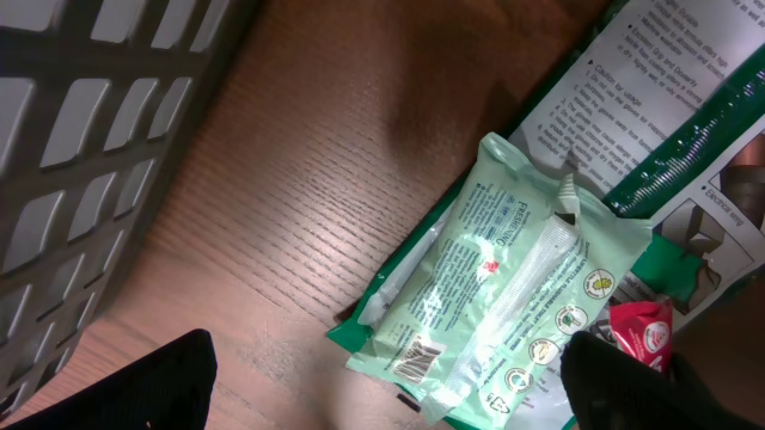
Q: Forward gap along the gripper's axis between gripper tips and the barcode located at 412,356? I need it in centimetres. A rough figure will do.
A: ~6 centimetres
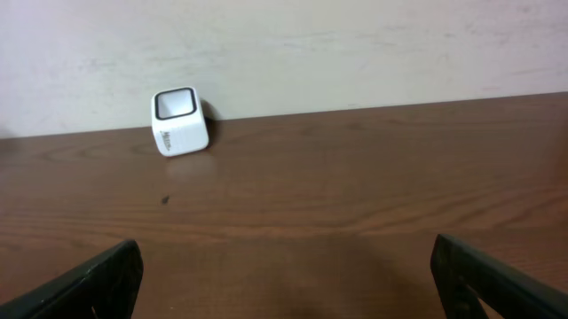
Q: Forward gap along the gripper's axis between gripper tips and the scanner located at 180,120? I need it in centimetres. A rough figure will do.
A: ~39 centimetres
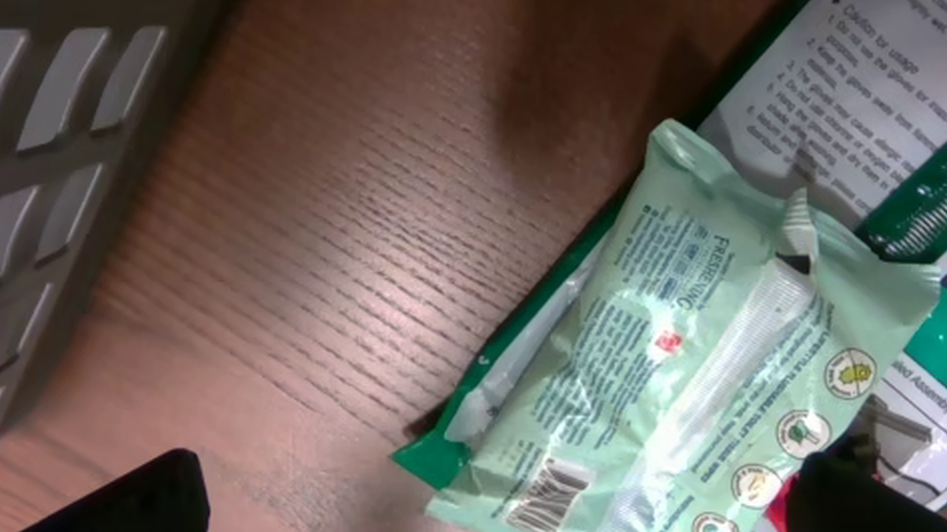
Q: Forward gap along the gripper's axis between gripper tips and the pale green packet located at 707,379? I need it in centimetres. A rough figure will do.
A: ~6 centimetres
